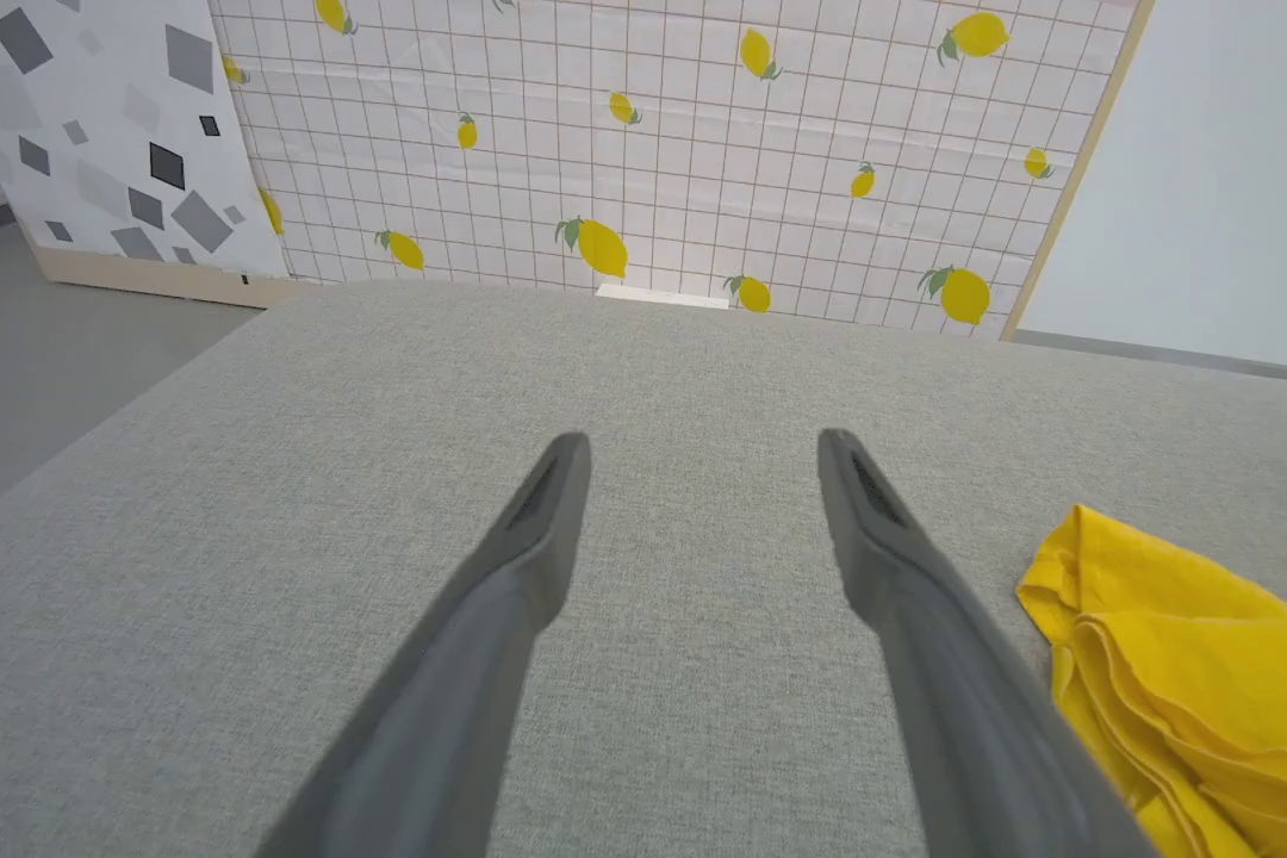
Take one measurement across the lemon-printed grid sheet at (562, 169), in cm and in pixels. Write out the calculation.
Physical size ≈ 123.3 cm
Endpoints: (256, 169), (1073, 169)
Apparent size = 1073 - 256 = 817 px
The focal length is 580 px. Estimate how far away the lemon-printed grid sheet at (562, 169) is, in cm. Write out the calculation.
Distance from the camera = focal length · physical size / apparent size = 580 · 123.3 / 817 = 87.5 cm
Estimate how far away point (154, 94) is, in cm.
83.9
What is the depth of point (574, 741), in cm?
18.3
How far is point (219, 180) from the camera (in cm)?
91.5
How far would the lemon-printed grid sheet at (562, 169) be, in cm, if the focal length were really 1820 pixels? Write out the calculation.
Distance from the camera = focal length · physical size / apparent size = 1820 · 123.3 / 817 = 274.7 cm
